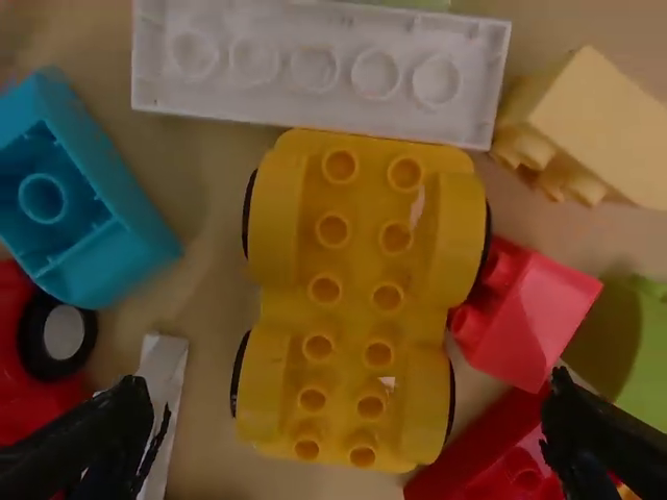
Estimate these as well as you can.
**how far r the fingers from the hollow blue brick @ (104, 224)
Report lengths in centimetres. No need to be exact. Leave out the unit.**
8

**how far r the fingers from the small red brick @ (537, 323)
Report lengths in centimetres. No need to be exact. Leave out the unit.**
5

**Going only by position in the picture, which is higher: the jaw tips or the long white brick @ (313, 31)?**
the long white brick @ (313, 31)

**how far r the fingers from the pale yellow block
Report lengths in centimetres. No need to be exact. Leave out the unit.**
9

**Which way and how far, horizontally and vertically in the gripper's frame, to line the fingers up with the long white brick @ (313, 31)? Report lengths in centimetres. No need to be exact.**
left 1, up 8

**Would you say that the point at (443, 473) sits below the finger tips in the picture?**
yes

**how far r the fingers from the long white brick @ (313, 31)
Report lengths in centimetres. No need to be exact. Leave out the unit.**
9

